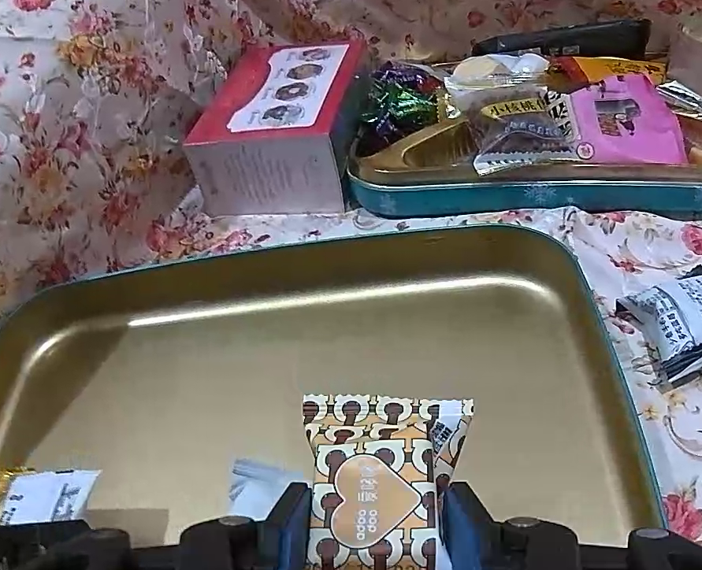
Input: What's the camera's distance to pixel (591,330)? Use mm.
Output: 230 millimeters, roughly.
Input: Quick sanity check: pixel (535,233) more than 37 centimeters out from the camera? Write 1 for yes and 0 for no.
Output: 0
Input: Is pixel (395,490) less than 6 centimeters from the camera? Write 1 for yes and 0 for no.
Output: 0
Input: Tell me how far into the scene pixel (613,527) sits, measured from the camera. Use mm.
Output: The depth is 184 millimeters.
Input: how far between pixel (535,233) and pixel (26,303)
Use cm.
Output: It's about 28.0 centimeters.
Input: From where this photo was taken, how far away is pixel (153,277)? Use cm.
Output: It's 31.0 centimeters away.
